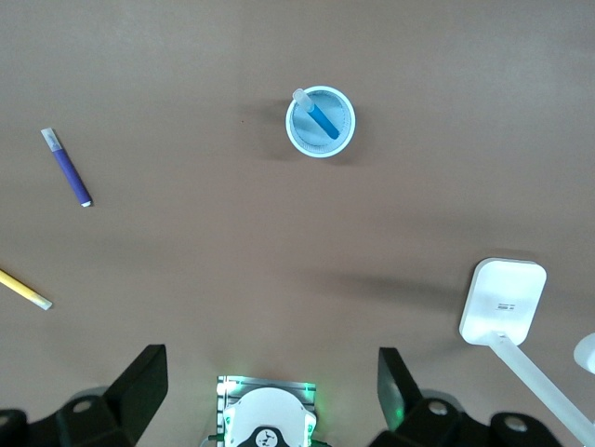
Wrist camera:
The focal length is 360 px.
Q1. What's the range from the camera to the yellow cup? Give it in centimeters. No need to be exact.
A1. Can't see any yellow cup.

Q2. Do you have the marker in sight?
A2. Yes.

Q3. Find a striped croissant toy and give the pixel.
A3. Can't see any striped croissant toy.

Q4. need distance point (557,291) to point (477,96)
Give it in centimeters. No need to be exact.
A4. 38

